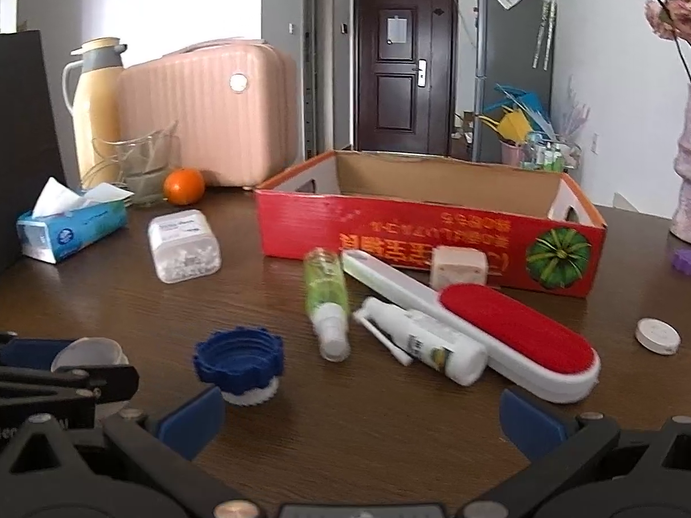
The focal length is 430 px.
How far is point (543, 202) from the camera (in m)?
0.539
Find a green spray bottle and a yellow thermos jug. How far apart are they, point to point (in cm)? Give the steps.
Green spray bottle: pixel (327, 292), depth ≈ 30.9 cm
Yellow thermos jug: pixel (91, 110), depth ≈ 63.0 cm
Difference across the image ≈ 59.5 cm
Depth difference = 63.0 - 30.9 = 32.1 cm
Straight-line distance = sqrt(difference across the image^2 + depth difference^2) = sqrt(59.5^2 + 32.1^2) = 67.6 cm
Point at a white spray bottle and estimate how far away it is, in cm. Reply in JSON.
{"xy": [430, 342], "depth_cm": 26.3}
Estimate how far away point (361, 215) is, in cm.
37.8
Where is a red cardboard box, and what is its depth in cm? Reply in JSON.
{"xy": [418, 231], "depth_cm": 37.1}
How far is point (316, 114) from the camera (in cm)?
396.1
